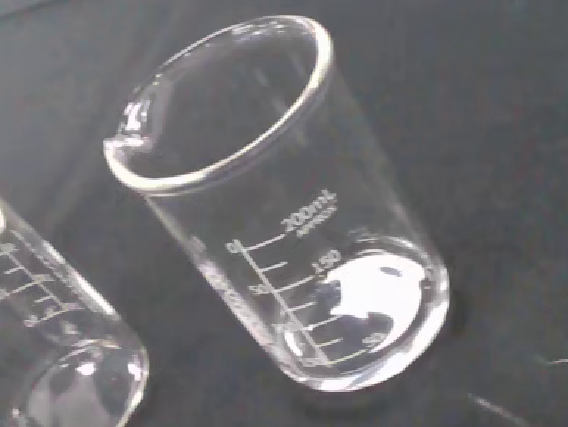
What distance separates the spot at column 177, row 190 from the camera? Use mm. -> 226
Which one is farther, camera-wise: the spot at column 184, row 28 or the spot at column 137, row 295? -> spot at column 184, row 28
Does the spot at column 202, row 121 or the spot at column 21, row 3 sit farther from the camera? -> spot at column 21, row 3
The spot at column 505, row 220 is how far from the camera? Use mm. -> 299
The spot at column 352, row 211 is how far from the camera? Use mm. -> 247
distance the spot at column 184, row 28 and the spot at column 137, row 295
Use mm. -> 199
